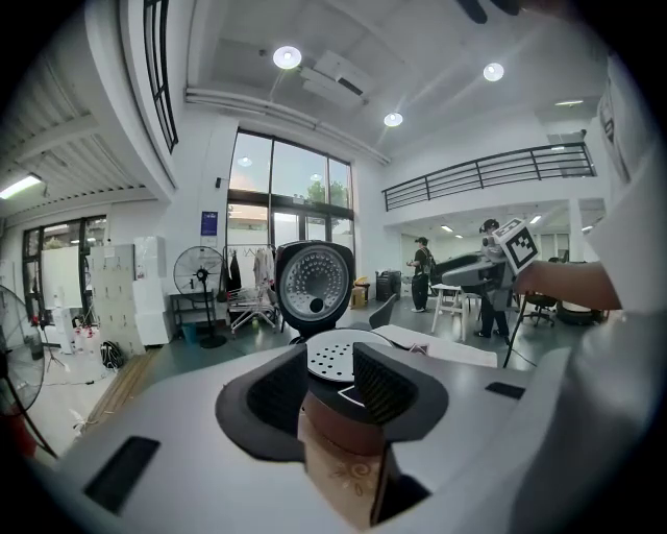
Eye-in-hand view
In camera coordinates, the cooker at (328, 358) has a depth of 0.39 meters.
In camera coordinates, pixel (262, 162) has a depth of 3.21 meters.
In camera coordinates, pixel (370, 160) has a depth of 5.06 meters.
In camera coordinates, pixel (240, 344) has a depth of 2.02 meters.
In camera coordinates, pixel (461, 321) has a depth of 2.44 meters.
